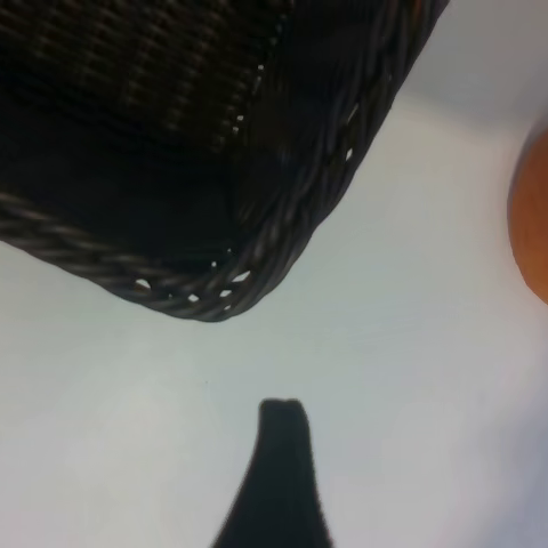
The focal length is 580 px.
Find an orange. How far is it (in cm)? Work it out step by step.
Location: (542, 223)
Endpoints: (537, 125), (537, 295)
Apparent size = 295 - 125 = 170 px
Real size ≈ 6.4 cm
Depth = focal length · real size / apparent size = 580 · 6.4 / 170 = 21.8 cm
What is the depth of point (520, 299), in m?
0.225
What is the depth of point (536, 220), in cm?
21.2
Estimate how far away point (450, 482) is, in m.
0.230
